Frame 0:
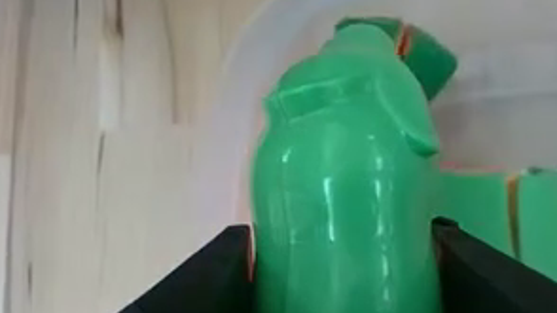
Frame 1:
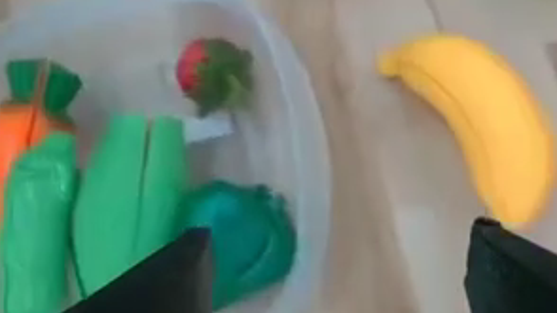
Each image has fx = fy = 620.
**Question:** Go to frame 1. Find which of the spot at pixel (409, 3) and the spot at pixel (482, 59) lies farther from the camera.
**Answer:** spot at pixel (409, 3)

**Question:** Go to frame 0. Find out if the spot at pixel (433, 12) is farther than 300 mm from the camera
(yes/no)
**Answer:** No

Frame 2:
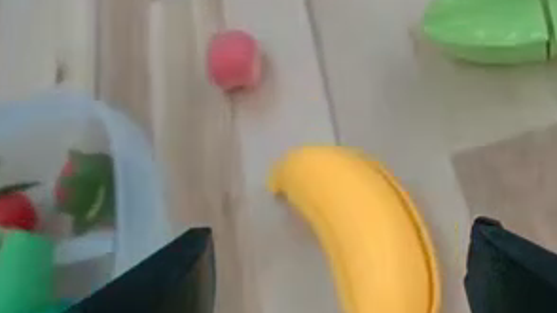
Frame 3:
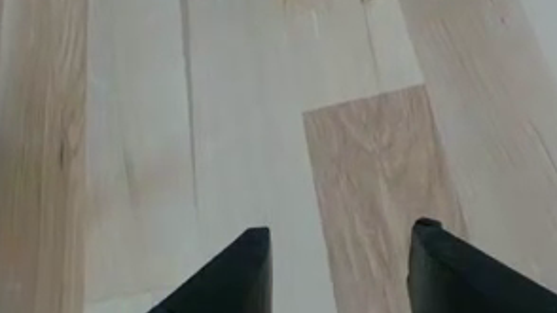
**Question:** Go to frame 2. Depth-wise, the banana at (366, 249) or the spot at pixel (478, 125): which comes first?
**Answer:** banana at (366, 249)

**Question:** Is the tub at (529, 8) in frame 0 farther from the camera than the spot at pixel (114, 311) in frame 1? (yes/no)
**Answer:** Yes

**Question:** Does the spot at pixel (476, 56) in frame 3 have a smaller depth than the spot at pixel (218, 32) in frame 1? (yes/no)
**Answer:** Yes

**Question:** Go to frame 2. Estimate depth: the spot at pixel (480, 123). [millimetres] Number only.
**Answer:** 249

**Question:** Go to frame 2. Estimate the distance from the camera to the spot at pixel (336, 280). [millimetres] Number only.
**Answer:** 218

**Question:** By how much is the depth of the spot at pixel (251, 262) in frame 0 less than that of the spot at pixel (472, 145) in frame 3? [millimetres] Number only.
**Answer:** 116

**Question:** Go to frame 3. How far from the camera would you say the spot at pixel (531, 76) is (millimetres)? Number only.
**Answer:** 217

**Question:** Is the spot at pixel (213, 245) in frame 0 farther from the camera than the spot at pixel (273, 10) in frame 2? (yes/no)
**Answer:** No

